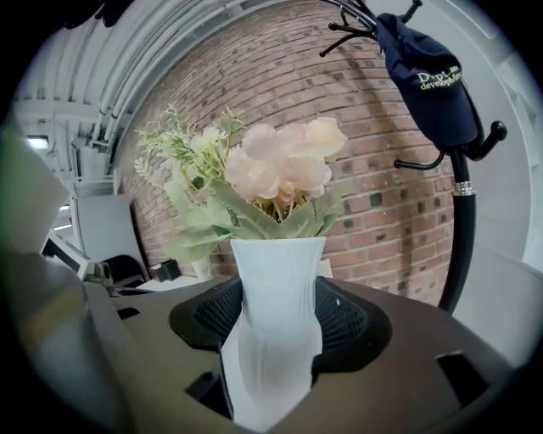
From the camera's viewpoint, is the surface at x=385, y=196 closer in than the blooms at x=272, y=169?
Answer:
no
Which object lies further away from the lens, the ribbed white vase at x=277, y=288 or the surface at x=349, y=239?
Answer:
the surface at x=349, y=239
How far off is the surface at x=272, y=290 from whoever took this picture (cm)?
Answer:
around 8.0 centimetres
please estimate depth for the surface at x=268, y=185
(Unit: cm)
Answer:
around 7.9 centimetres
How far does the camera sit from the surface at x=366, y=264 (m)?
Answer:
around 0.376 metres
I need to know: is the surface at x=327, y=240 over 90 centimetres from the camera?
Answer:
no
